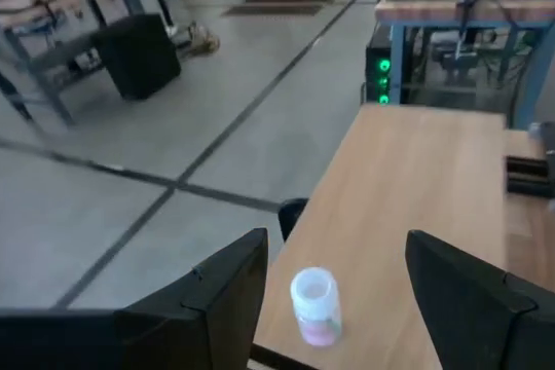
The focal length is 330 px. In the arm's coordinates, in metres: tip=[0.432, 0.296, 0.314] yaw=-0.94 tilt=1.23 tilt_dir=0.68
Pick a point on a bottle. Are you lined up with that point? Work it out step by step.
Bottle: at (315, 292)
Spot straight below the gripper: below the picture
Offset right in the picture ≈ -0.028 m
Offset up in the picture ≈ 0.062 m
Picture right, in the arm's axes = (cos(yaw), sin(yaw)) = (cos(-0.94), sin(-0.94)) = (0.590, -0.808)
Picture up, in the arm's axes = (-sin(yaw), cos(yaw)) = (0.808, 0.590)
Move = offset right × picture right + offset up × picture up = -0.028 × (0.590, -0.808) + 0.062 × (0.808, 0.590) = (0.034, 0.059) m
Target = tip + move = (0.432, 0.296) + (0.034, 0.059) = (0.466, 0.355) m
Distance to move = √(0.034² + 0.059²) = 0.068 m
Lined up (within 0.02 m)? 0.068 ≥ 0.02, so no
